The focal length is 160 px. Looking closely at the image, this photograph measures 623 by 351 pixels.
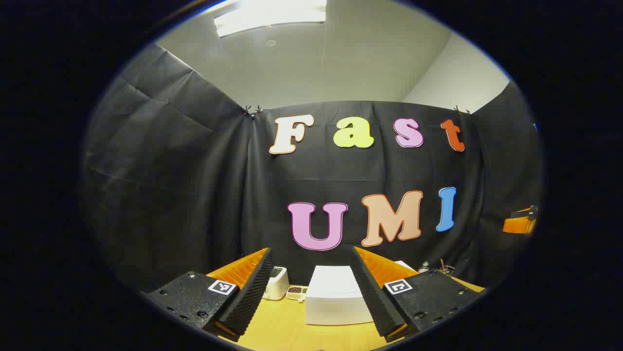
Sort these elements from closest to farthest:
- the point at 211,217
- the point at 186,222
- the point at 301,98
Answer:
the point at 186,222 < the point at 211,217 < the point at 301,98

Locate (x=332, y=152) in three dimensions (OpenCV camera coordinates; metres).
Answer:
(0.118, -0.168, 0.847)

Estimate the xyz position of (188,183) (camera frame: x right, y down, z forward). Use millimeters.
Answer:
(-525, 20, 516)

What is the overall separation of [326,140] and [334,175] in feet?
0.823

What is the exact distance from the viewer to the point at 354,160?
80.1 centimetres

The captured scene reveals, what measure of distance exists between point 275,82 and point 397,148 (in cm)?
240.1

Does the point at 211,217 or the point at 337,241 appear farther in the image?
the point at 337,241

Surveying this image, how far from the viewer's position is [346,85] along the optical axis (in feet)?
7.004

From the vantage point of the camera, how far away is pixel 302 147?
0.904 meters

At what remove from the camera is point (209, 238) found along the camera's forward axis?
571mm

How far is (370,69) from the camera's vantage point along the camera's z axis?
1.680 meters

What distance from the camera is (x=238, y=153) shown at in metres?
0.896

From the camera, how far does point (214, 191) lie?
2.206ft

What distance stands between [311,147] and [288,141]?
0.539 ft

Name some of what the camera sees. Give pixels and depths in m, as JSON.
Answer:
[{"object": "white toaster", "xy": [276, 283], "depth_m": 0.554}, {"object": "microwave oven", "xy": [336, 295], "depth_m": 0.355}]

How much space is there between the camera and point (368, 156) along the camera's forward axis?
789 millimetres

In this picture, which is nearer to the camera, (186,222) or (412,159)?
(186,222)

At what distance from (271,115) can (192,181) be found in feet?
2.569
